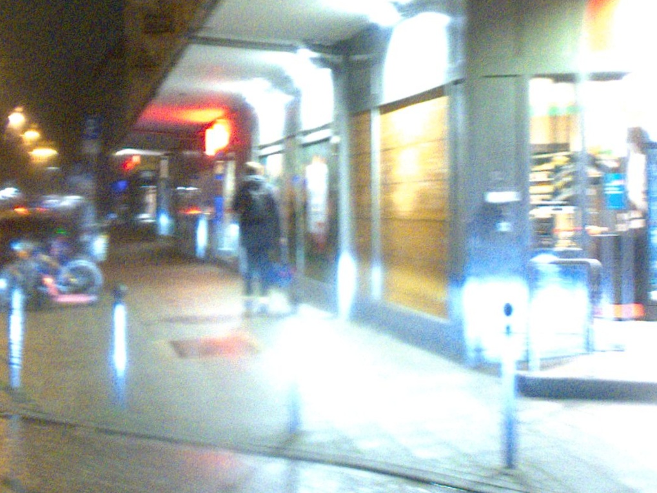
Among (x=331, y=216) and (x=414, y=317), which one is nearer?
(x=414, y=317)

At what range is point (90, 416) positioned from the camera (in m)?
7.95

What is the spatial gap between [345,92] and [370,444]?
696cm

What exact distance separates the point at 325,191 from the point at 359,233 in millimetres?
1655

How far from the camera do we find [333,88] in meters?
13.3

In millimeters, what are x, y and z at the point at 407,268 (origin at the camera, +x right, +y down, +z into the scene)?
(839, 222, 11166)

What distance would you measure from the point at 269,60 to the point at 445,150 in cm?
581

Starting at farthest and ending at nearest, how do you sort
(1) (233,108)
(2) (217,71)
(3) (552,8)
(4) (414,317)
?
(1) (233,108)
(2) (217,71)
(4) (414,317)
(3) (552,8)

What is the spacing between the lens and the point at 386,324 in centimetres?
1189

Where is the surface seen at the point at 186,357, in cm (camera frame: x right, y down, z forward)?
(-144, 107, 1054)

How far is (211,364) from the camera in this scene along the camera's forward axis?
392 inches

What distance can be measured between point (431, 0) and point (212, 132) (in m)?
16.4

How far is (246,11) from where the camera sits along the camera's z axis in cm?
1148

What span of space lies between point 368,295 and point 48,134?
8952mm

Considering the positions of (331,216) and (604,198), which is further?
(331,216)

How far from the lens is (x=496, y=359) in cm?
927

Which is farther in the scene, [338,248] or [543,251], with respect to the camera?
[338,248]

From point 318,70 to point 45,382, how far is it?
5.71 metres

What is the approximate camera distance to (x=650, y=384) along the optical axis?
8033mm

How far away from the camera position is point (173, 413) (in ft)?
25.9

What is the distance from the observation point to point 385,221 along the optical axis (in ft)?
39.3

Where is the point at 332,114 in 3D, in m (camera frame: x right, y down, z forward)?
(0.05, -1.67, 13.75)

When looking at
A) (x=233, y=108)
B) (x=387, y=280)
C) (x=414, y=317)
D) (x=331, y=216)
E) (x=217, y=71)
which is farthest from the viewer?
(x=233, y=108)
